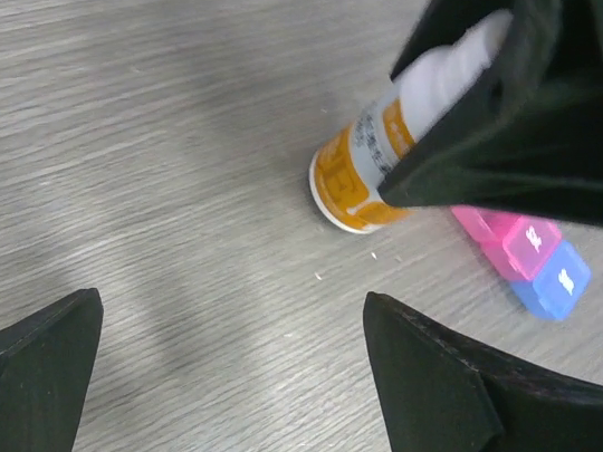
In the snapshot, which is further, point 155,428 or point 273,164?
point 273,164

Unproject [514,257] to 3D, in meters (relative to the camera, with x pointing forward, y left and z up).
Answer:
(0.267, -0.110, -0.017)

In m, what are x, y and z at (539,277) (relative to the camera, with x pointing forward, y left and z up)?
(0.273, -0.126, -0.028)

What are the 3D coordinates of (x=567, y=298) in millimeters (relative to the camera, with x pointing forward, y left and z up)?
(279, -143, -40)

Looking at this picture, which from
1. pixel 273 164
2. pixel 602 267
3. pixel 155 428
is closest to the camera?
pixel 155 428

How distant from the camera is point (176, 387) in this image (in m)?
0.20

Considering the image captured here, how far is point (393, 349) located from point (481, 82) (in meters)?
0.07

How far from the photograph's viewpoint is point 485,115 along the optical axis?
0.13 m

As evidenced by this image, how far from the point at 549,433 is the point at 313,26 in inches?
9.31

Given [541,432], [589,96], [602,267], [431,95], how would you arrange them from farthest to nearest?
[602,267] → [431,95] → [589,96] → [541,432]

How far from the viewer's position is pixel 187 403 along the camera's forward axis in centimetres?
19.6

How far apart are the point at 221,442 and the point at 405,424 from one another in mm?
112

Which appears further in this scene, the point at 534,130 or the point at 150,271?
the point at 150,271

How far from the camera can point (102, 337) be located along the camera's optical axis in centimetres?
18.5

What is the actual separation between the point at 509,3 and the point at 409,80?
41 millimetres

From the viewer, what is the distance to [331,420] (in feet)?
0.74

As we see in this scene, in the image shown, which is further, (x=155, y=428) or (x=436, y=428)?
(x=155, y=428)

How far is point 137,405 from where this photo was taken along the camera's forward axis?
0.615 feet

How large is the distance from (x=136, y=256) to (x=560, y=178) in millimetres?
153

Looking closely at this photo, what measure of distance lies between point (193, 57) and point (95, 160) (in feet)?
0.23

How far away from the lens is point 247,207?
0.738 ft

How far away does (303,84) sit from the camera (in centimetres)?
25.1

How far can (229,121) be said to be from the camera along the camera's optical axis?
0.748 feet
